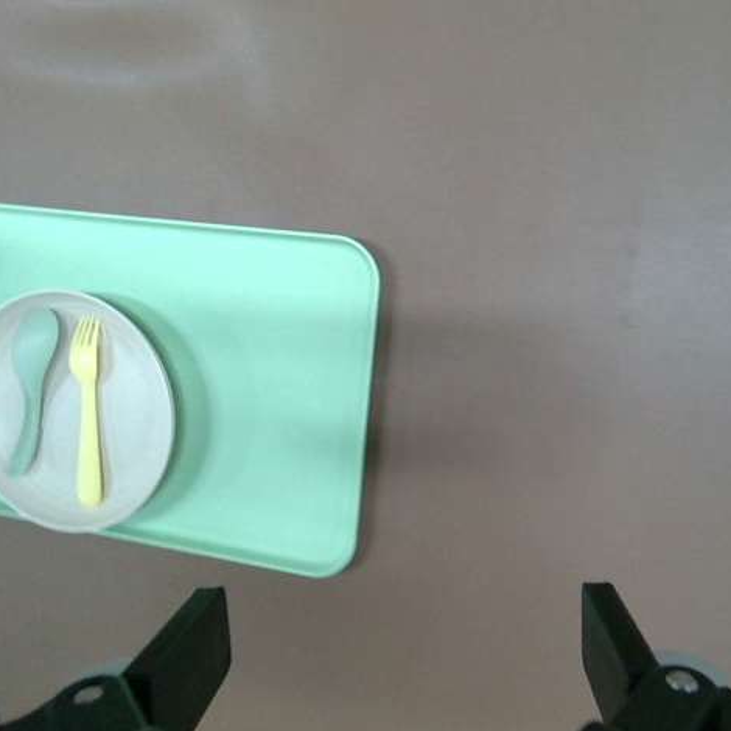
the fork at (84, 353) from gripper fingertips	0.429 meters
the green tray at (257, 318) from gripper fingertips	0.348 meters
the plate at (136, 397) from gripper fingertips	0.408 meters
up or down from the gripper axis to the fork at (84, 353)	up
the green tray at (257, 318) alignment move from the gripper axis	left: 0.132 meters / up: 0.069 meters
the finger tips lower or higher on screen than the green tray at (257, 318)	lower
